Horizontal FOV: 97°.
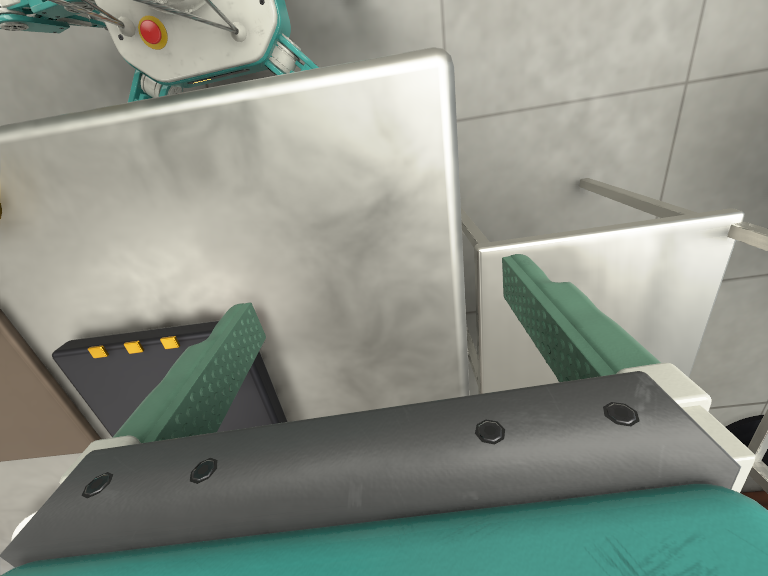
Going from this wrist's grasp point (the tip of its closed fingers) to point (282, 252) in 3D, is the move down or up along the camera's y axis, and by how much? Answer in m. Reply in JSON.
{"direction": "up", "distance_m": 0.032}

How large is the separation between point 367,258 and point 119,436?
18.7 cm

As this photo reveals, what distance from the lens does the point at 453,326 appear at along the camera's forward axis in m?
0.28

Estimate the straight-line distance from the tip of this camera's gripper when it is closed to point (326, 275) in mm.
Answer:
119

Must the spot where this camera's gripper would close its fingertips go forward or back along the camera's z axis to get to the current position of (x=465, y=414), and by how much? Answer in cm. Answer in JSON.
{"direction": "back", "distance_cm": 9.3}

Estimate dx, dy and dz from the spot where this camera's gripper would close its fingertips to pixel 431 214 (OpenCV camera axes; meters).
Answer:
(0.037, -0.057, 0.089)

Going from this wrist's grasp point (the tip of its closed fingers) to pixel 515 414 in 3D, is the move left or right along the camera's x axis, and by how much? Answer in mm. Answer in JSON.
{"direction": "right", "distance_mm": 26}

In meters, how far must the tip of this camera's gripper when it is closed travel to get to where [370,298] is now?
0.12

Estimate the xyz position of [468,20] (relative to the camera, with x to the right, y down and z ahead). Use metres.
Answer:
(0.199, -0.630, 0.799)

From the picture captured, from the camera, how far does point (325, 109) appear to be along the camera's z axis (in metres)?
0.21

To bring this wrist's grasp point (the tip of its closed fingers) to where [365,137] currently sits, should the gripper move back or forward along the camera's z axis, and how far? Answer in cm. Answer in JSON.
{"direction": "forward", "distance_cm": 6.6}

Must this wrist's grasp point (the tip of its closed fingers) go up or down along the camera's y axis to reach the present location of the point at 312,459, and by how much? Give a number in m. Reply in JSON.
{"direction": "down", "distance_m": 0.024}

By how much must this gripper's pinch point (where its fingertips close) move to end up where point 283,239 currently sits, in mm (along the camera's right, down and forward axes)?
(-71, -41, 98)

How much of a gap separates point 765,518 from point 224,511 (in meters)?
0.07

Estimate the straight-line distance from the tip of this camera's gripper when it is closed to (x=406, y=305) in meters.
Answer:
0.12

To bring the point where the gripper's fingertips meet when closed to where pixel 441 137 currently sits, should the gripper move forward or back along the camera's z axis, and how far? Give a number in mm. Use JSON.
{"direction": "forward", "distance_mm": 66}

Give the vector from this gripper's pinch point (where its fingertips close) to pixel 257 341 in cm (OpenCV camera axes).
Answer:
(-5.3, 1.9, -0.1)

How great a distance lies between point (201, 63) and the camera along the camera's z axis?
1.978 feet

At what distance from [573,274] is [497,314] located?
148 millimetres

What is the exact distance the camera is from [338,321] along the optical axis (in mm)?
283
